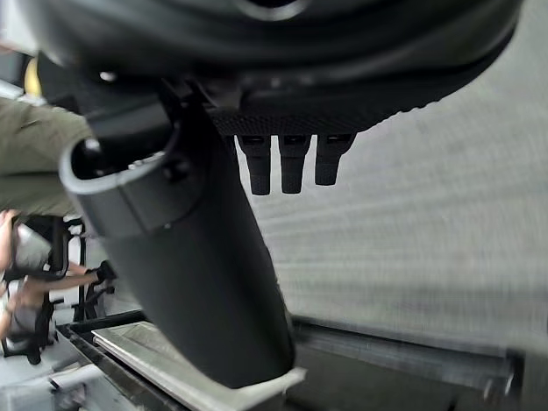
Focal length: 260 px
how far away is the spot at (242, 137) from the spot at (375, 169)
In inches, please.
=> It comes to 23.8 in.
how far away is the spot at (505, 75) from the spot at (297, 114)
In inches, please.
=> It comes to 25.3 in.
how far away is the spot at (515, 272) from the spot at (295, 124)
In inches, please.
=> It comes to 23.6 in.
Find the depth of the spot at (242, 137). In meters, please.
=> Close to 0.116 m.
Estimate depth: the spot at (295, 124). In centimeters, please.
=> Approximately 6.9 cm.
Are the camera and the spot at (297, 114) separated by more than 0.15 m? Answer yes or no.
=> no
